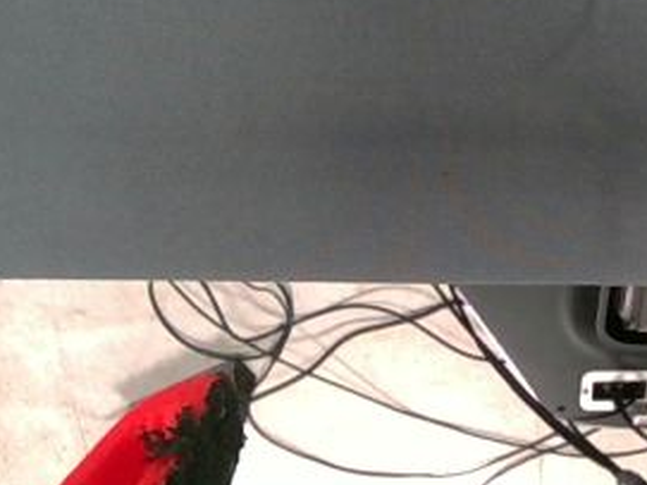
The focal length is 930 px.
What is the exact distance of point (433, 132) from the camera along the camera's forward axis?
201 millimetres

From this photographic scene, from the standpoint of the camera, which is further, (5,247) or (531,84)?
(5,247)

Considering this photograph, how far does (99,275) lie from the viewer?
0.764 feet

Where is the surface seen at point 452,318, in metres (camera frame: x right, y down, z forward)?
(0.192, 0.113, 1.369)

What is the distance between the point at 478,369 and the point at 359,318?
204 millimetres

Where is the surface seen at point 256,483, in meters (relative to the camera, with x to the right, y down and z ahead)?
(-0.104, 0.401, 1.616)

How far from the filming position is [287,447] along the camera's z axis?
156.0 cm

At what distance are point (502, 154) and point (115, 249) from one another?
0.09 m

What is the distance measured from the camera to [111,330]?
1446 millimetres

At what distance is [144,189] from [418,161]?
62mm

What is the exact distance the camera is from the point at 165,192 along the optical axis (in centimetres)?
21.7

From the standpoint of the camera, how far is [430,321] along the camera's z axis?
137.5 centimetres

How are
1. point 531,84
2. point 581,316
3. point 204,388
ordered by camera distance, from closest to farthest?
point 204,388 → point 531,84 → point 581,316

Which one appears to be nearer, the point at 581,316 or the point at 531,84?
the point at 531,84

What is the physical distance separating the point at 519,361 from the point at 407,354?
46.4cm

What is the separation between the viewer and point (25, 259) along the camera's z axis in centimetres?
23.2

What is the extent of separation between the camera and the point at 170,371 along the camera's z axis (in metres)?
1.48

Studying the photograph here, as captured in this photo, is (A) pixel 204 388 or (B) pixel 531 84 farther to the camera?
(B) pixel 531 84

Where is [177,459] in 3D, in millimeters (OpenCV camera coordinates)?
(-12, 19, 84)

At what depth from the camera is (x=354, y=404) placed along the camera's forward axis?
1490mm

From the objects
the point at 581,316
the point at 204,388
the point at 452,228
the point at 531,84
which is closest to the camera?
the point at 204,388

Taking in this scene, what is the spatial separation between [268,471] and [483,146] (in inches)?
57.33

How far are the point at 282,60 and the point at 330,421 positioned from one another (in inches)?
53.51
